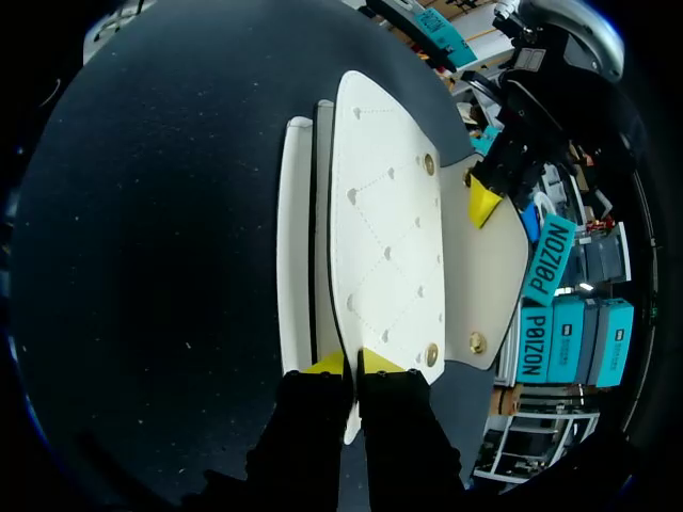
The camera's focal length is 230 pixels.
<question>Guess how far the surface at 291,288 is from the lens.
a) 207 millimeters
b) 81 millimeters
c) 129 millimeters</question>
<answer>c</answer>
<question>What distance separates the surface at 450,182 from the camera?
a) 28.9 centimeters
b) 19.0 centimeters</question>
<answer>b</answer>
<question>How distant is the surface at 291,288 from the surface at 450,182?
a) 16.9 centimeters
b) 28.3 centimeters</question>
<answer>a</answer>
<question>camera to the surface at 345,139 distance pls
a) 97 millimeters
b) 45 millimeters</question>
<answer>a</answer>
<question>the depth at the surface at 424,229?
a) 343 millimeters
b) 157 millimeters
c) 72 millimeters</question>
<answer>b</answer>
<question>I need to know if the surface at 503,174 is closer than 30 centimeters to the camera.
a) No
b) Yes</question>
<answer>b</answer>
